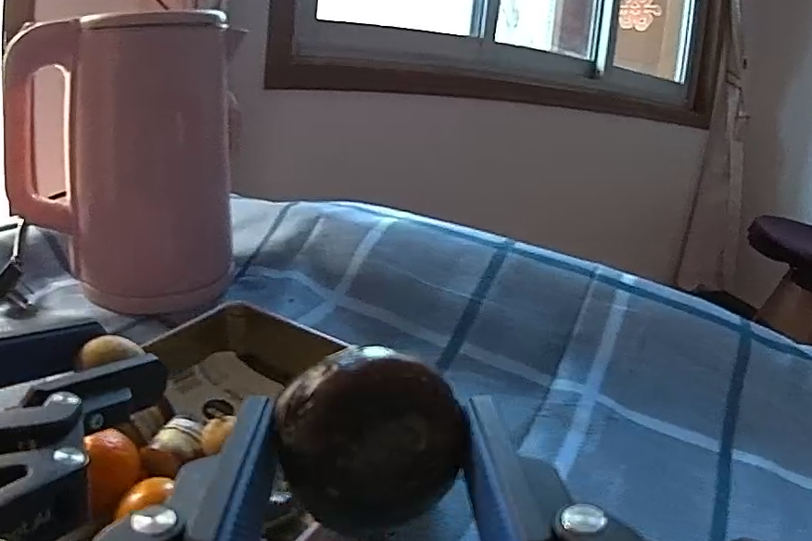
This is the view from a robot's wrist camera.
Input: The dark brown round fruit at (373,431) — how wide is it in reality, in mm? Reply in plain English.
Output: The dark brown round fruit at (373,431): about 38 mm.
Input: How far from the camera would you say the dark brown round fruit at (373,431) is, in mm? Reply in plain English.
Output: 107 mm or so.
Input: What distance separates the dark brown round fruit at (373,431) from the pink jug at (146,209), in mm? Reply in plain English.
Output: The distance is about 347 mm.
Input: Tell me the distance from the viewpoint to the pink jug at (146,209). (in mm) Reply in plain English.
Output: The camera is 403 mm from the pink jug at (146,209).
